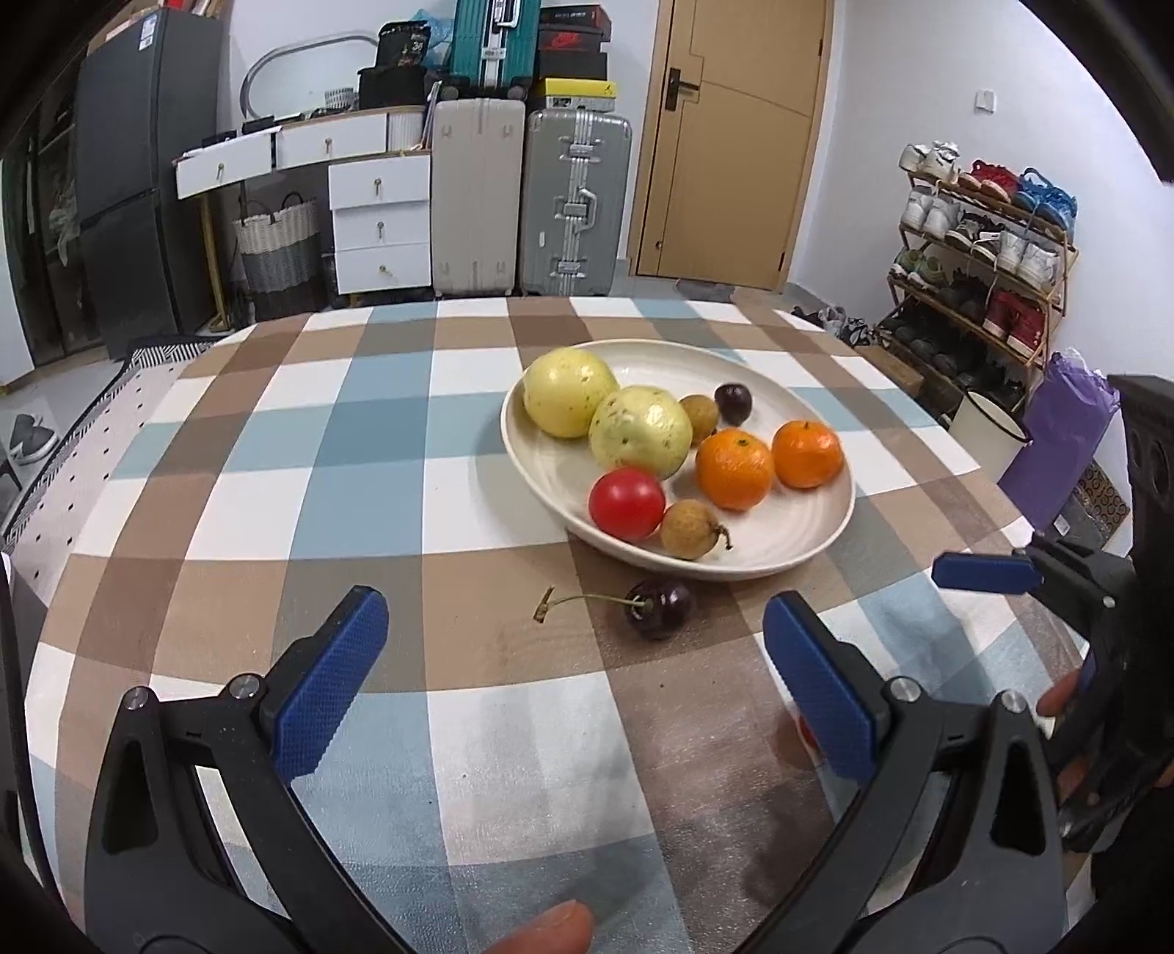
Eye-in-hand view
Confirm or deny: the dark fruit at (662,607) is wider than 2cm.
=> Yes.
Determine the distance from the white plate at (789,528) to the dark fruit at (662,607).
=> approx 12.8cm
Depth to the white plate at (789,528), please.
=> Estimated at 27.4cm.
